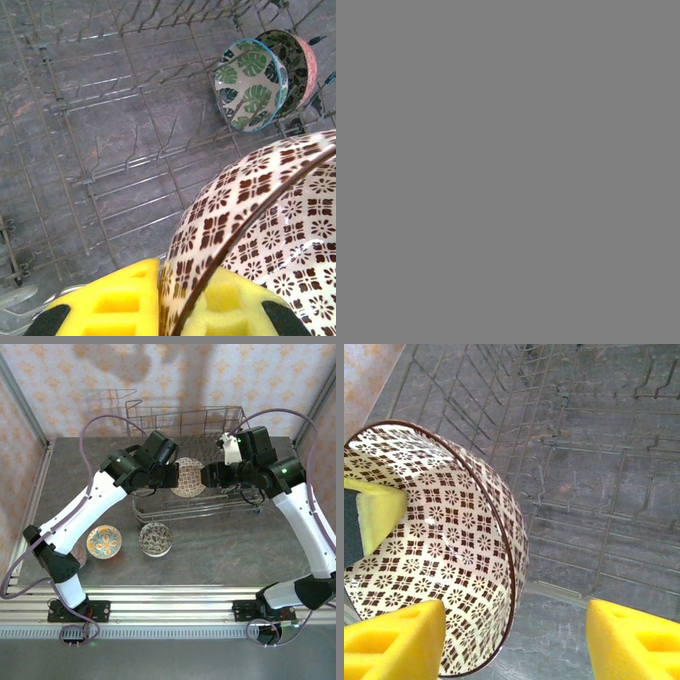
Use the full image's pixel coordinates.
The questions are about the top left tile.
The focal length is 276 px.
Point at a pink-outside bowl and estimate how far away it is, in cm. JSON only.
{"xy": [297, 64], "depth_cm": 33.9}
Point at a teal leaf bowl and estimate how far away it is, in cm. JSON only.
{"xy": [250, 84], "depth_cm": 41.9}
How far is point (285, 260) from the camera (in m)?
0.132
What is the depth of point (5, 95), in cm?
36.7
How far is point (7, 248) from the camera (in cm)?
33.5
